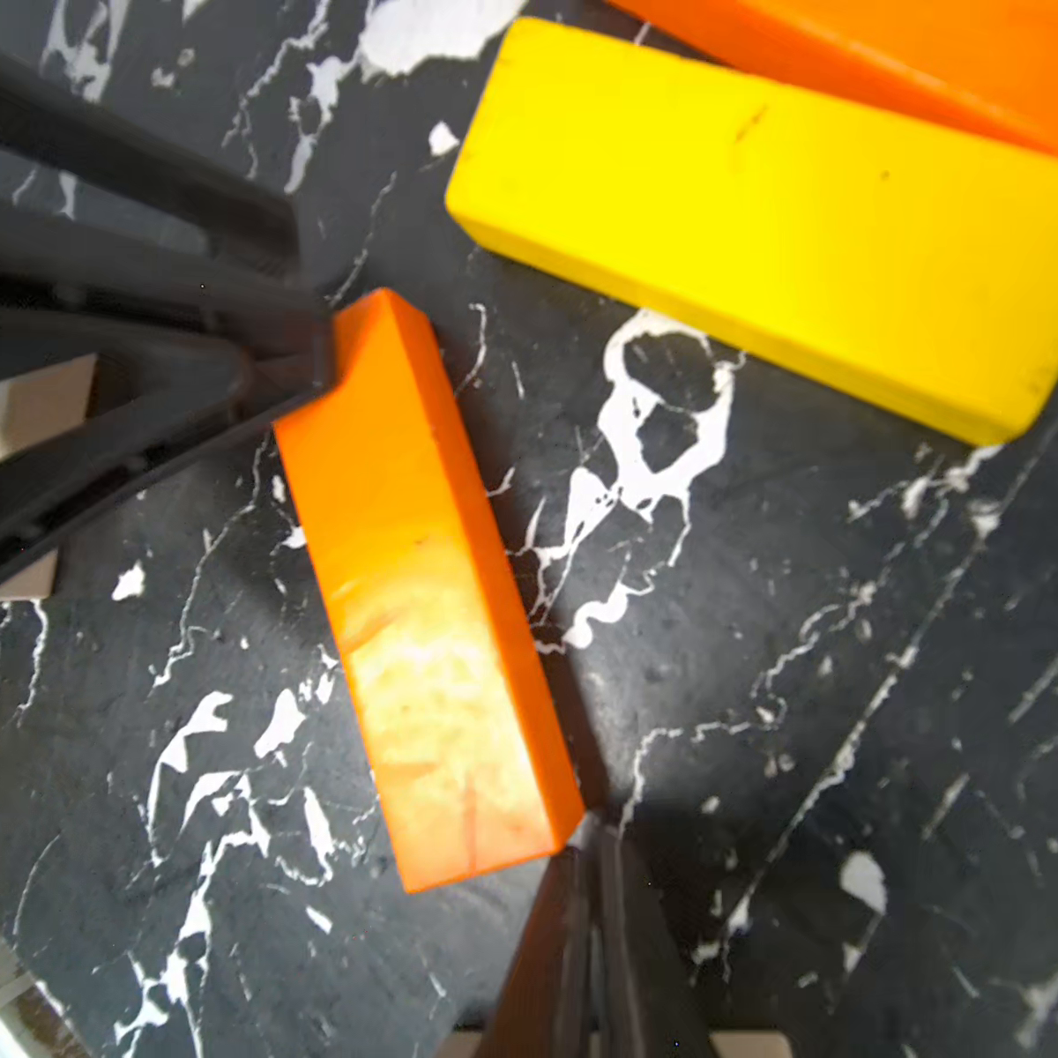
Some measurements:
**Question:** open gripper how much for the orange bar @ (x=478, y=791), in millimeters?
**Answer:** I'd say 31 mm.

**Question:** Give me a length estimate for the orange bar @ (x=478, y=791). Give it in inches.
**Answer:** Roughly 3.4 in at its longest.

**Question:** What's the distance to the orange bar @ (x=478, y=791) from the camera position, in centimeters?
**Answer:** 9.1 cm or so.

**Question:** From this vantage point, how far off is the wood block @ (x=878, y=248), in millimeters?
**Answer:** That's 79 mm.

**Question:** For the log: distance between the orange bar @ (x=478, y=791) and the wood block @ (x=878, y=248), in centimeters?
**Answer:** Best guess: 9.2 cm.

